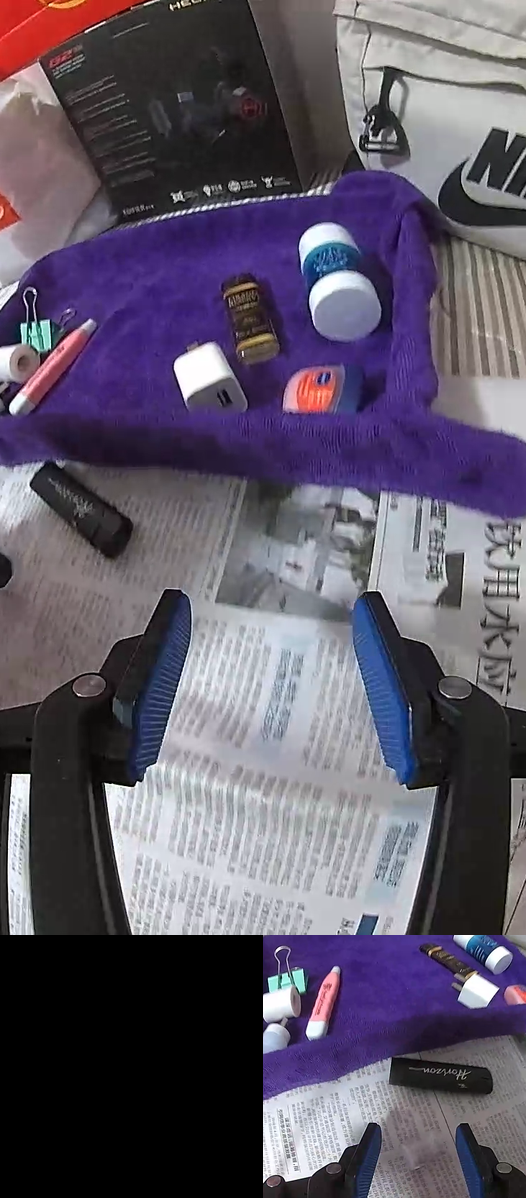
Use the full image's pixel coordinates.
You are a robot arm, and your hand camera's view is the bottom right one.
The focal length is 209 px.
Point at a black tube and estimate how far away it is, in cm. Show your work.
Pixel: (440, 1076)
Edge pixels: (390, 1070), (492, 1083)
Apparent size = √((492 - 390)² + (1083 - 1070)²) = 103 px
Actual size ≈ 7.9 cm
Distance = focal length × actual size / apparent size = 209 × 7.9 / 103 = 16.0 cm
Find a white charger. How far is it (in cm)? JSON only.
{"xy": [478, 992], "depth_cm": 17.1}
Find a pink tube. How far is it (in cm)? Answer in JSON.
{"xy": [322, 999], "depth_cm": 15.9}
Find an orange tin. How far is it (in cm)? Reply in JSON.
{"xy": [519, 995], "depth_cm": 18.9}
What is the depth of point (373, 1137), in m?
0.102
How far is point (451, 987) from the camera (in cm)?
20.2
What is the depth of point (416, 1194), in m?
0.123
